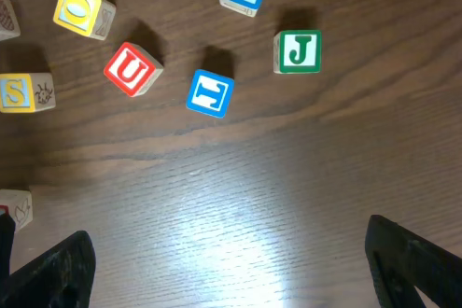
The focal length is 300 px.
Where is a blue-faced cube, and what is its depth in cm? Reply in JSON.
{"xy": [211, 90], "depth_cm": 22.7}
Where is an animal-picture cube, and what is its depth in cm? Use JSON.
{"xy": [24, 90], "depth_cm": 23.2}
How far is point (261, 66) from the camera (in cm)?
25.3
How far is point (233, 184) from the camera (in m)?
0.276
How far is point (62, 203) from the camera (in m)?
0.285
